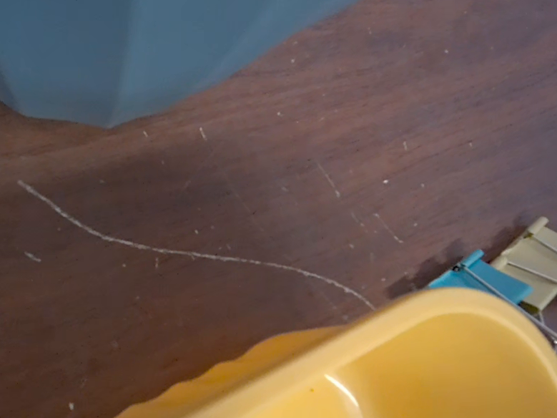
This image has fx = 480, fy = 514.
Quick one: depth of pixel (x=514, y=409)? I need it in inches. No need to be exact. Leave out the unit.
6
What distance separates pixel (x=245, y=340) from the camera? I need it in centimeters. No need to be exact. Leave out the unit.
17
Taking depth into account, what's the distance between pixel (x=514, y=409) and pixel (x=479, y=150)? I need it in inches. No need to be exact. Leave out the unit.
5
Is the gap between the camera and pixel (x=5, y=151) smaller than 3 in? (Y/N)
N
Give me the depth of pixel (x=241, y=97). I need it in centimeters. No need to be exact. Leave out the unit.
18
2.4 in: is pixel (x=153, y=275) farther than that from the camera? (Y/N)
Y
